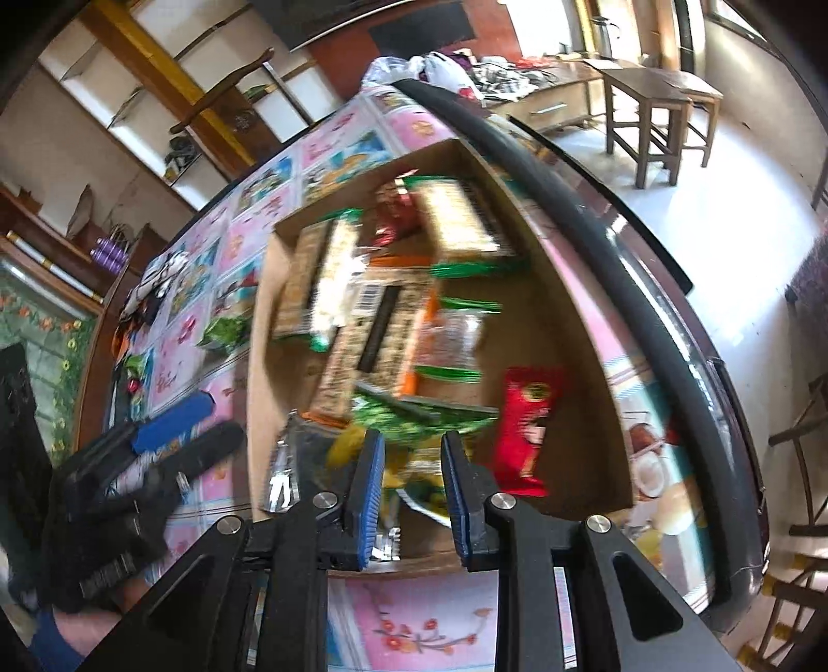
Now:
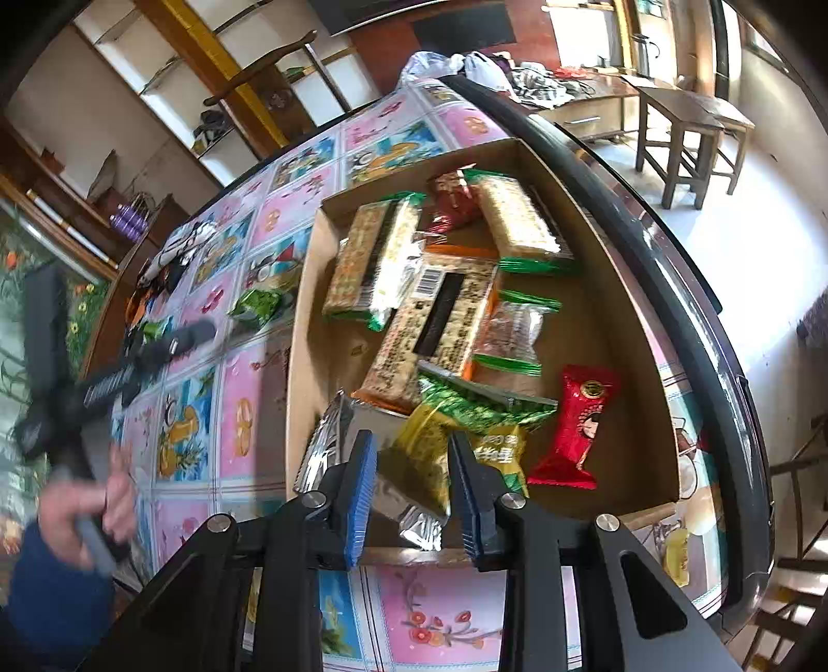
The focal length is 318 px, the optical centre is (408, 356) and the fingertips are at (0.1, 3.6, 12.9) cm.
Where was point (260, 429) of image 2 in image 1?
[234, 452]
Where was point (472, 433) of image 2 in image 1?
[399, 448]
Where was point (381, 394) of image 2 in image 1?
[329, 412]
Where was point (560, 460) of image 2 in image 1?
[503, 468]
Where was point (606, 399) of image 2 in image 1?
[553, 401]
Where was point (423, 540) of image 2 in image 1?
[379, 552]
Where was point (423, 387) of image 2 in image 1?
[356, 406]
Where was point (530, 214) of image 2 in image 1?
[468, 214]
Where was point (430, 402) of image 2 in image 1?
[360, 421]
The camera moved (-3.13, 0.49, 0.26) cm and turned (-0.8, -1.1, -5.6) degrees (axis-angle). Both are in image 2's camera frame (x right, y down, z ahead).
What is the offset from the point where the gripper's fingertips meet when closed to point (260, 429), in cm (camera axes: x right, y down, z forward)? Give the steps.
In image 1: (234, 452)
Lens distortion: too large to triangulate
Depth by eye ≈ 24.2 cm
Right of the camera ≈ -12.5 cm
Down from the camera ≈ 6.1 cm
From the fingertips = (right, down, depth) − fingertips = (-12.5, 6.1, 24.2) − (0.1, 3.6, 12.9) = (-12.6, 2.5, 11.3) cm
Would the fingertips close on that exact spot? no
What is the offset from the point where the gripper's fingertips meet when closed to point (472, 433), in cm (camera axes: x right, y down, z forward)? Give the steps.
In image 1: (399, 448)
Lens distortion: small
With the camera's turn undone = (399, 448) rotated by (0.8, 1.1, 5.6) degrees = (396, 442)
Shift in x = 396 − 472 = -76 px
Pixels from centre = 396 − 408 = -12 px
Depth = (focal length × move right − pixels from centre × move ahead) / shift = (318 × (-3.13) − (-12) × 0.26) / (-76) = (-995.34 − (-3.12)) / (-76) = -992.22 / (-76) = 13.1 cm
Right of the camera = (x − centre x) × depth / focal length = (472 − 408) × 13.1 / 318 = 2.6 cm
Down from the camera = (y − centre y) × depth / focal length = (433 − 356) × 13.1 / 318 = 3.2 cm
From the fingertips = (right, down, depth) − fingertips = (2.6, 3.2, 13.1) − (0.1, 3.6, 12.9) = (2.5, -0.4, 0.2) cm
Would the fingertips close on that exact spot? maybe
